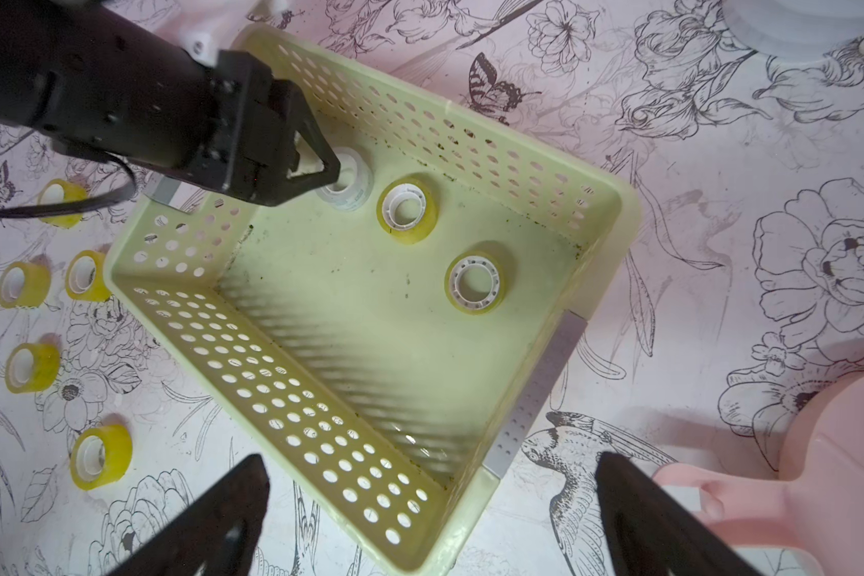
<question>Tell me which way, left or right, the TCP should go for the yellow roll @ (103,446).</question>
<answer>left</answer>
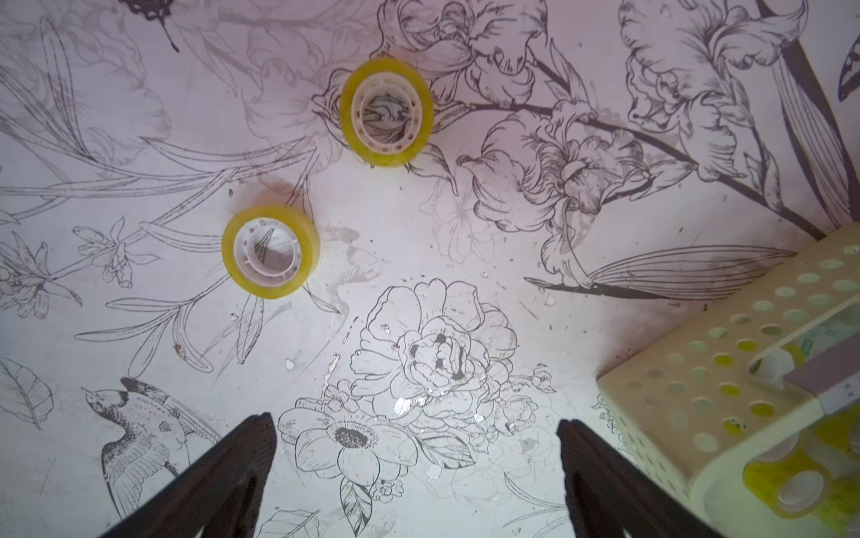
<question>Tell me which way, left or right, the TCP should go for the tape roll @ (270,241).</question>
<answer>left</answer>
